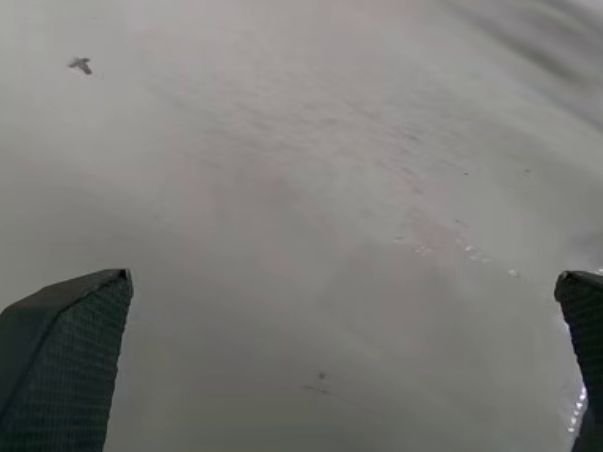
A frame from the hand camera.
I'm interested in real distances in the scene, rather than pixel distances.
The Euclidean distance from point (449, 136) to point (326, 150) measures 49 mm.
Of point (518, 262) and point (274, 21), the one nearer the lens is point (518, 262).
The distance from the camera to point (597, 385) is 92 mm.
